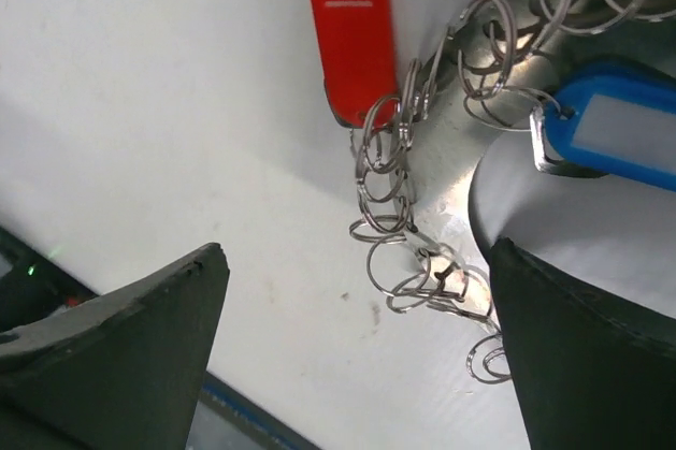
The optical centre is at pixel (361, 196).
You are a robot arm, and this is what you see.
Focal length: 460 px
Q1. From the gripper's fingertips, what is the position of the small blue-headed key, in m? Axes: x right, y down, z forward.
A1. (0.058, -0.030, -0.060)

